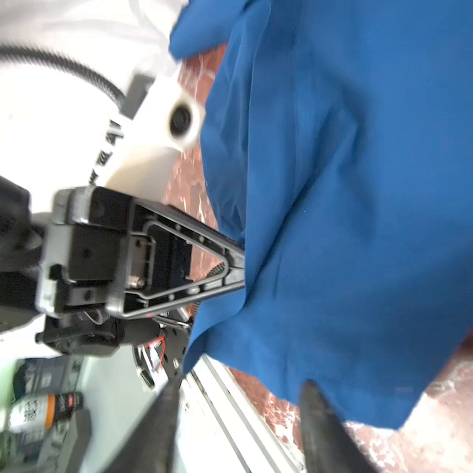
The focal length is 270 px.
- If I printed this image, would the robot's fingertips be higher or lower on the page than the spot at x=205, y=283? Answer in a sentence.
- In the image, the robot's fingertips appear lower than the spot at x=205, y=283.
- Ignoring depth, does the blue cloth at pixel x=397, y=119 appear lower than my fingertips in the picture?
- No.
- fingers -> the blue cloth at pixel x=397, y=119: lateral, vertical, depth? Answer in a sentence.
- To touch the blue cloth, the robot must shift its gripper 0.098m to the right, 0.076m up and 0.110m forward.
